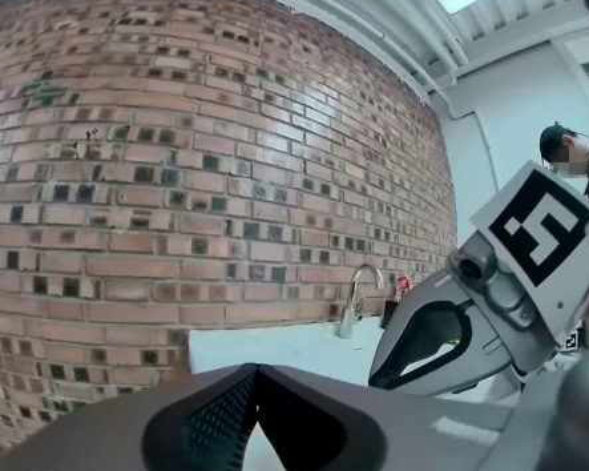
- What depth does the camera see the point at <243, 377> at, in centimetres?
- I'd estimate 7.9 centimetres.
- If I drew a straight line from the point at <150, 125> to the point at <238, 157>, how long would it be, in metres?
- Around 0.270 metres.
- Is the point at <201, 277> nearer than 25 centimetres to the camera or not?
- No
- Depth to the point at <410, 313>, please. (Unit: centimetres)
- Approximately 15.7 centimetres.
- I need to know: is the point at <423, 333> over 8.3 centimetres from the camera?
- Yes
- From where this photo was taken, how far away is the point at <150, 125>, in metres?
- 0.447 metres or so.
